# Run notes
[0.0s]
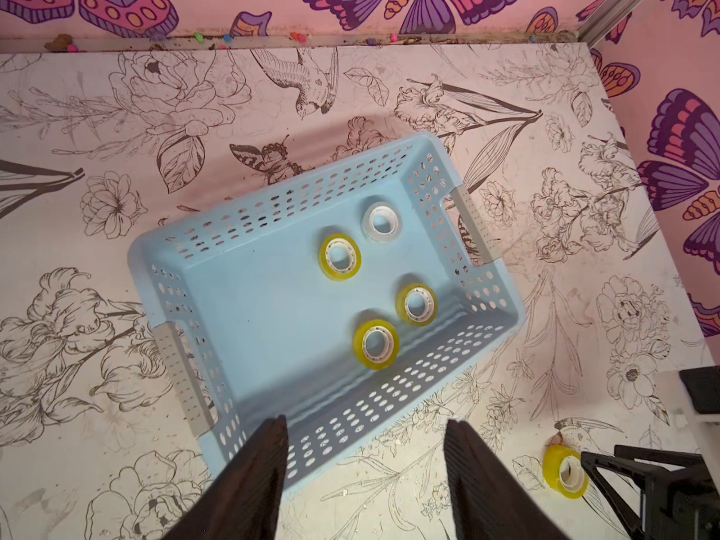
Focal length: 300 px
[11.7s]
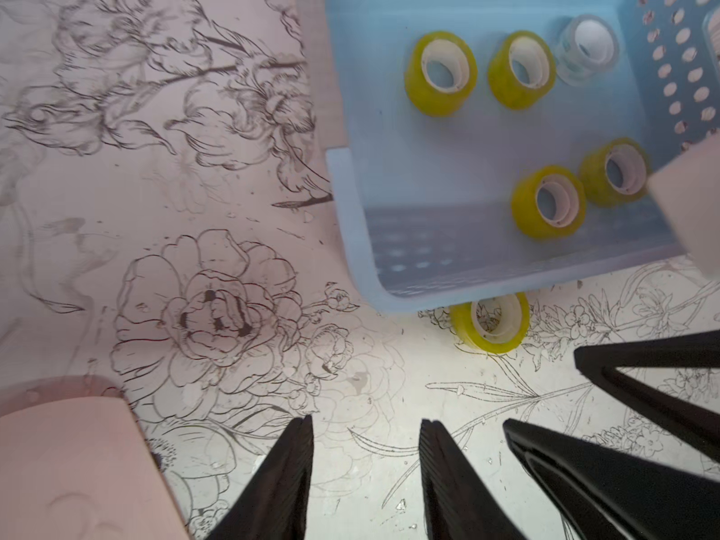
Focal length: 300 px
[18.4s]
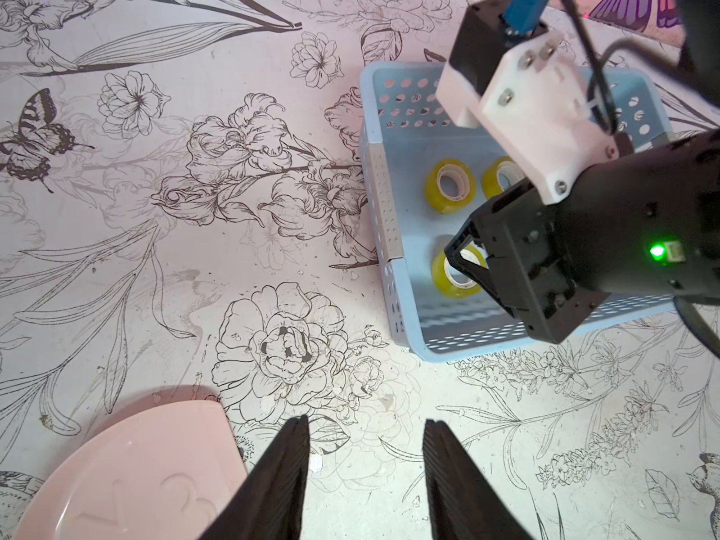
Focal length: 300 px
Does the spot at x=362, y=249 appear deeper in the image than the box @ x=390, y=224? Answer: Yes
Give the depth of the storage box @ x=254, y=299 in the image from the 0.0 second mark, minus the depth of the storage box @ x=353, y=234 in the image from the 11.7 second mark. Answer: 20.0 centimetres
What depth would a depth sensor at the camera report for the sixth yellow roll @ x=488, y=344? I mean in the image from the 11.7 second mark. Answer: 18.9 centimetres
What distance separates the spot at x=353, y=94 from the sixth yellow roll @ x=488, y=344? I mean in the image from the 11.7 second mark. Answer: 18.1 centimetres
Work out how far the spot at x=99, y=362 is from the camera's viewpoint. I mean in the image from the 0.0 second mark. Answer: 28.1 centimetres
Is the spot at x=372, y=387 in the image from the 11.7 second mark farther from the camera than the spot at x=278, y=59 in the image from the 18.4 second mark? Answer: No
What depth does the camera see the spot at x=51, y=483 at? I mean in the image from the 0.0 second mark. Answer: 25.8 centimetres
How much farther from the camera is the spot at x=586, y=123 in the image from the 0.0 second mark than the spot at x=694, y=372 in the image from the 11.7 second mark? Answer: 24.6 centimetres
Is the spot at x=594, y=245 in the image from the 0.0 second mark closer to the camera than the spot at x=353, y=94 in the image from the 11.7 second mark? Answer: No
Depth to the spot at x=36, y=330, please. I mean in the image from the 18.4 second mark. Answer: 22.6 centimetres
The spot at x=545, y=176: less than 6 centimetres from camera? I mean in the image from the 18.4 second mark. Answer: No
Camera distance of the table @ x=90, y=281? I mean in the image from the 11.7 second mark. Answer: 17.8 centimetres
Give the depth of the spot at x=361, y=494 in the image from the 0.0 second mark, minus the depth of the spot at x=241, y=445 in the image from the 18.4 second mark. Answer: 7.5 centimetres
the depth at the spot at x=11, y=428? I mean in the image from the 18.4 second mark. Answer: 21.2 centimetres
